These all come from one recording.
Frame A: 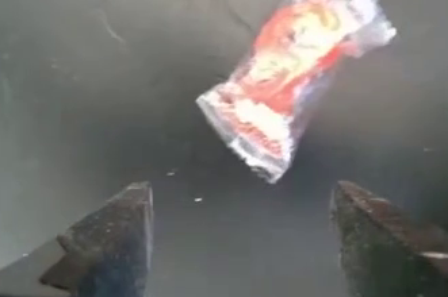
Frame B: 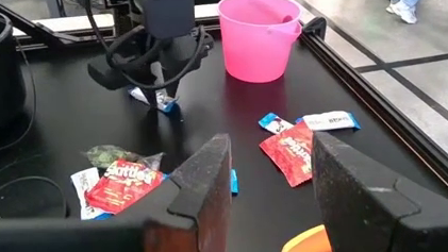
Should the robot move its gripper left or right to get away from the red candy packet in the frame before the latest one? left
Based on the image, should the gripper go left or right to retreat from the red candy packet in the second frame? right
